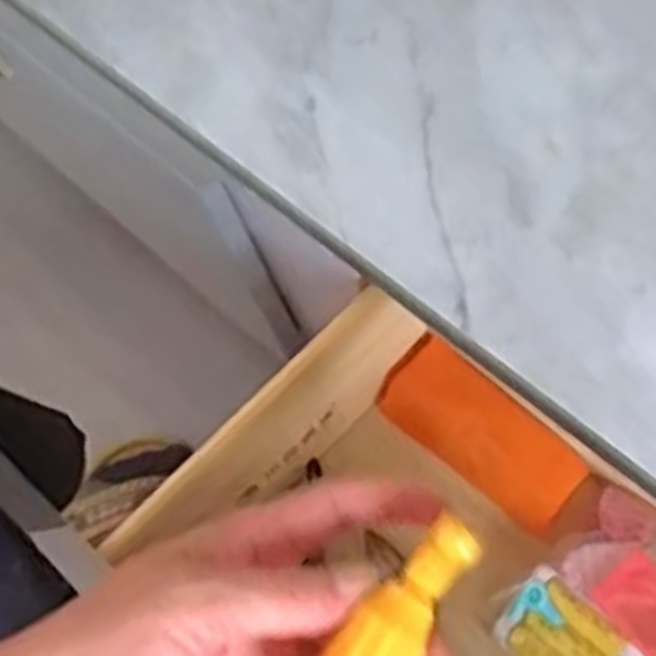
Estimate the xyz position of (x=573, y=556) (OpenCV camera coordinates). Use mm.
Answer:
(130, 119, 553)

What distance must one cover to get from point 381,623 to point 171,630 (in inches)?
2.59

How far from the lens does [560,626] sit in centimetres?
53.4

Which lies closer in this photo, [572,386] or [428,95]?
[572,386]

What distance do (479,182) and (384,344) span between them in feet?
0.465

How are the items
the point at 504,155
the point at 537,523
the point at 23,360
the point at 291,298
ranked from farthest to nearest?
the point at 23,360 > the point at 291,298 > the point at 537,523 > the point at 504,155

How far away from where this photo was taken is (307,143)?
1.676 ft

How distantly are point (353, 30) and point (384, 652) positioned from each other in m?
0.322

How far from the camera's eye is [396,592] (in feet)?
1.169

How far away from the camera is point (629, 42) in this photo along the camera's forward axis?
0.529m

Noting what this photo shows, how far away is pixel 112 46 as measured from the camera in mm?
540

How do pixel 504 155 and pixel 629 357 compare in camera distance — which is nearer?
pixel 629 357

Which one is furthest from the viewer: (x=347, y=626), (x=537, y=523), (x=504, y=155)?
(x=537, y=523)

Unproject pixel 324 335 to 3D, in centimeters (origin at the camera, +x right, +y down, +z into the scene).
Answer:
(-0.1, 0.3, 55.4)

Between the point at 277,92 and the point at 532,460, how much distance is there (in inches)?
9.81

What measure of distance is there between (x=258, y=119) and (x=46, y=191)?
2.302ft

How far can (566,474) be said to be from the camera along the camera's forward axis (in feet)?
1.915

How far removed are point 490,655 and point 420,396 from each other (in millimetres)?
143

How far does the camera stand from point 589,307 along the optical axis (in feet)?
1.484

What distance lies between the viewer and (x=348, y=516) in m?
0.390

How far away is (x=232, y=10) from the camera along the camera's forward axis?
546 millimetres

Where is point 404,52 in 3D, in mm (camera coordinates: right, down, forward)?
(40, -144, 528)
